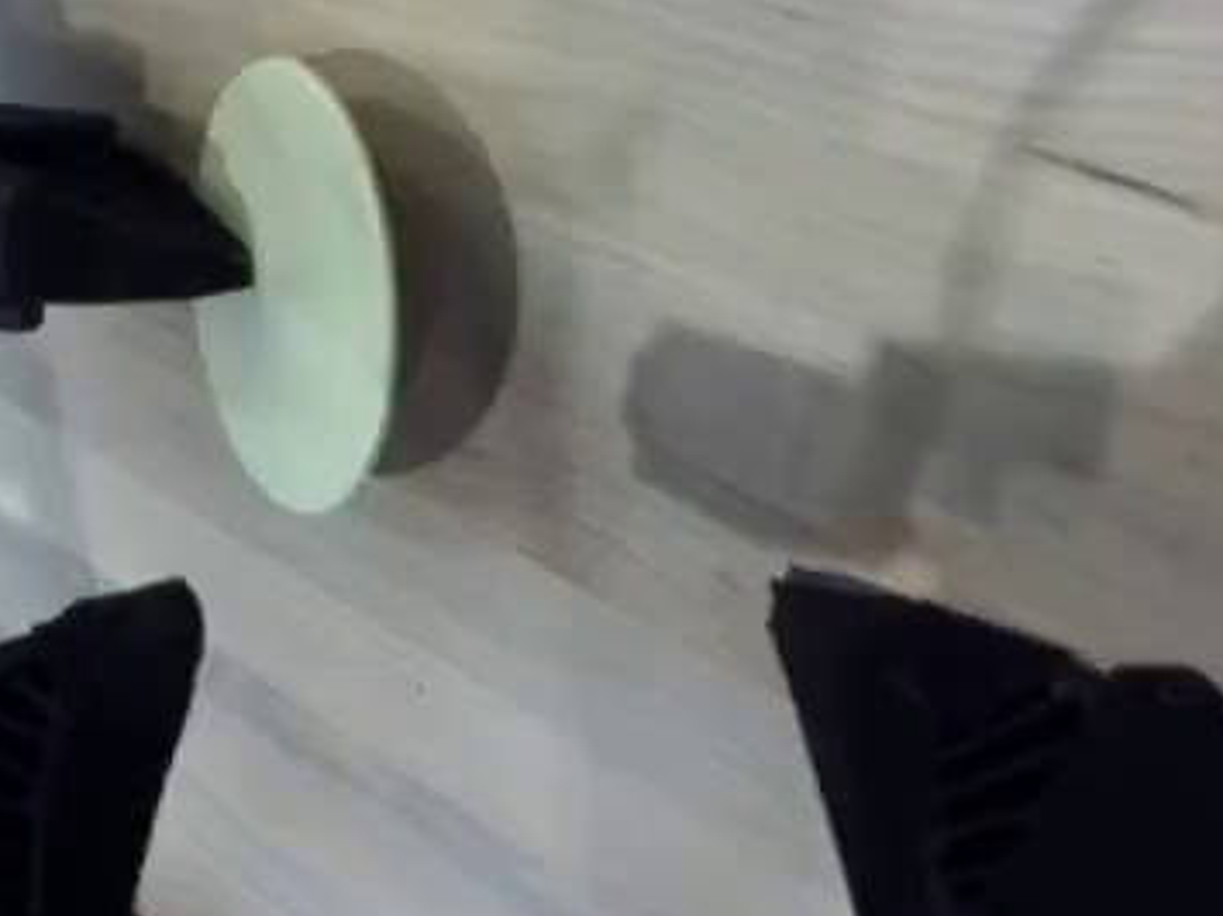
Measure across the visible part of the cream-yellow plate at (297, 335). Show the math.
True size ~ 11.5 cm
Edges: (296, 63), (296, 511)
Size in pixels = 511 - 63 = 448 px
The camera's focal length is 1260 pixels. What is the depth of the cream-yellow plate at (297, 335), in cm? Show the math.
Depth = focal length * true size / size in pixels = 1260 * 11.5 / 448 = 32.3 cm
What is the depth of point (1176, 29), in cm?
22.1
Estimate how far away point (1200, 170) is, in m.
0.23
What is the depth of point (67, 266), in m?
0.32
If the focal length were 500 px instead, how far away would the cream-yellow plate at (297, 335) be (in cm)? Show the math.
Depth = focal length * true size / size in pixels = 500 * 11.5 / 448 = 12.8 cm
